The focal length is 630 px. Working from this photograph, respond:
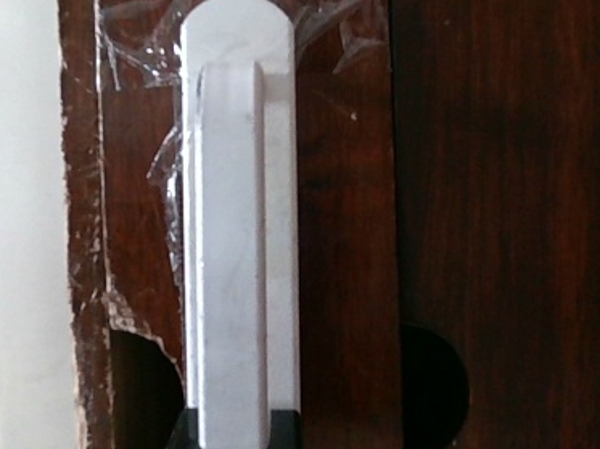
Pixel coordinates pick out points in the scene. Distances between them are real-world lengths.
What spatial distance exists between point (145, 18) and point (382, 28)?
0.065m

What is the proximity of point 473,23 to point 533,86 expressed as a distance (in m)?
0.025

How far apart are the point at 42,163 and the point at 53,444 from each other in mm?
91

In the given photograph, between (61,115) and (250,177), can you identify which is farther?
(61,115)

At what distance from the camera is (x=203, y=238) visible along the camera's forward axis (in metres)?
0.138

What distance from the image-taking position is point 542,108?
18.4cm

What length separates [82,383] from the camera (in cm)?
18.5

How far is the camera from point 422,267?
0.615ft

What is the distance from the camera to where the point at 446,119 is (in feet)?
0.604

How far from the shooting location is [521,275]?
18.6 cm

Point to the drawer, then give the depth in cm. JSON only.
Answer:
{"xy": [562, 173], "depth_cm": 18.5}

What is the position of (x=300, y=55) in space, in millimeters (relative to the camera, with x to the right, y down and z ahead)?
(0, -47, 172)

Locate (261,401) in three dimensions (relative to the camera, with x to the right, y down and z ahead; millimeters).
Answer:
(-9, 39, 140)

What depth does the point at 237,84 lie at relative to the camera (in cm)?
14.0

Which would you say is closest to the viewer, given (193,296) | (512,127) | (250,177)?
(250,177)

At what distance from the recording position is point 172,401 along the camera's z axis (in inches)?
7.35
